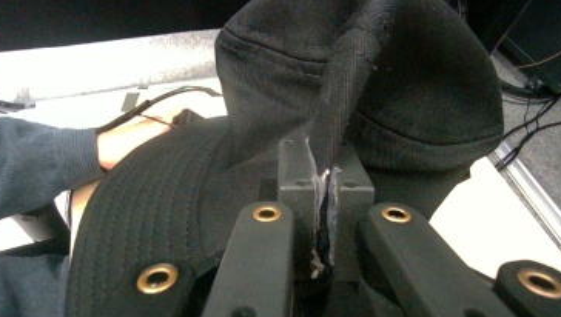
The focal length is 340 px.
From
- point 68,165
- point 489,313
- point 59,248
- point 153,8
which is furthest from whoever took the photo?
point 153,8

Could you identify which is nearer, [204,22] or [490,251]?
[490,251]

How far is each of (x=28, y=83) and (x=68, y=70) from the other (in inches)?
6.30

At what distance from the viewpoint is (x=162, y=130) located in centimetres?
41.7

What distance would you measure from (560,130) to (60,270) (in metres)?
1.745

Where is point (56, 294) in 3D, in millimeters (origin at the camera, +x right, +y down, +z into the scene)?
(-270, 164, 405)

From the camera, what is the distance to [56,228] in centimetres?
56.8

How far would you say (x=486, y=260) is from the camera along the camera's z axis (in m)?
0.439

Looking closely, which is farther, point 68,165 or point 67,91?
point 67,91

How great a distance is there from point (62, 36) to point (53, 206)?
1.086 metres

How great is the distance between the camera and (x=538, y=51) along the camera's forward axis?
1.439 meters

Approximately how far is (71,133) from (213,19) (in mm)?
1207

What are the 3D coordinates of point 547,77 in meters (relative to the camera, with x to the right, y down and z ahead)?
(1.156, -0.351, 1.433)

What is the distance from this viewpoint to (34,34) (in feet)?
4.190

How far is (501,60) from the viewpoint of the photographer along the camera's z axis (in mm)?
1583

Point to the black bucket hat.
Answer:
[384, 77]

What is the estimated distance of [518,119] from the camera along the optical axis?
1402mm

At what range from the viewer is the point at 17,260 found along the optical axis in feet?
1.440
